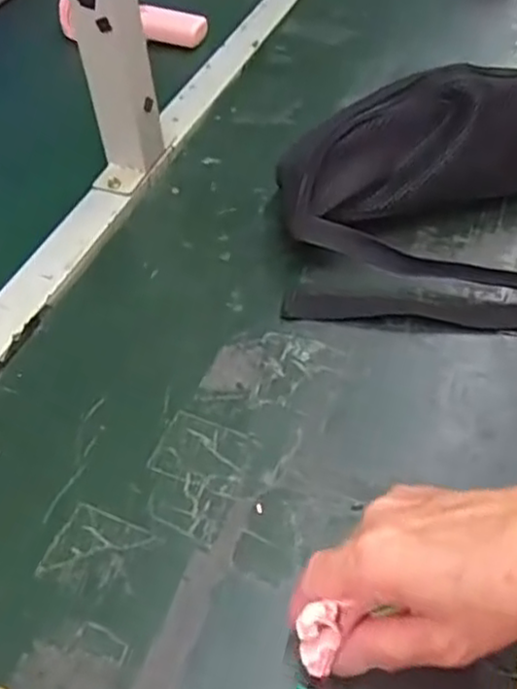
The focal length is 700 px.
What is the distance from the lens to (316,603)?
1.042ft

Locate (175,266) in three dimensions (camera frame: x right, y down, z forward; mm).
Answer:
(-66, -62, 554)

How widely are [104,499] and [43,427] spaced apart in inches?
2.76

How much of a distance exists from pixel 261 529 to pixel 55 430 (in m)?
0.151

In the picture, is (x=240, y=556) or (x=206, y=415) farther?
(x=206, y=415)

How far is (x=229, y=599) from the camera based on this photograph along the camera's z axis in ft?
1.247

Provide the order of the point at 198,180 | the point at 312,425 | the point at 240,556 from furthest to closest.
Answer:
the point at 198,180
the point at 312,425
the point at 240,556

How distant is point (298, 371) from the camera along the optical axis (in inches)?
18.74

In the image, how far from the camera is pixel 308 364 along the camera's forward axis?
0.480m

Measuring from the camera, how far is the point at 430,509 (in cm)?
30.1

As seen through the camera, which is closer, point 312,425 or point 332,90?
point 312,425

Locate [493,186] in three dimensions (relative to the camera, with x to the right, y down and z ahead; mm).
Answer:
(187, -127, 556)

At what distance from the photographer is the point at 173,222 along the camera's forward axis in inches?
23.05

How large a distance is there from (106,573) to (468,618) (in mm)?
205

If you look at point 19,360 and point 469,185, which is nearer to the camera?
point 19,360

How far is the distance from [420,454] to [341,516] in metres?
0.064

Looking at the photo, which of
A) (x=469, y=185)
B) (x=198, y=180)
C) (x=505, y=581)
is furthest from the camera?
(x=198, y=180)

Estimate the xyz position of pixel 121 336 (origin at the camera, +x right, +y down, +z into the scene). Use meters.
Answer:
(-0.100, -0.006, 0.510)

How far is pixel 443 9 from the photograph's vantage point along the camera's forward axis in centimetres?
84.8

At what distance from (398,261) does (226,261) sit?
13.4 cm

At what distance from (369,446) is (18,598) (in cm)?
21.9

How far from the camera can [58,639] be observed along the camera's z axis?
37.3 cm

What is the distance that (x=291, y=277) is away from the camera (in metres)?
0.530
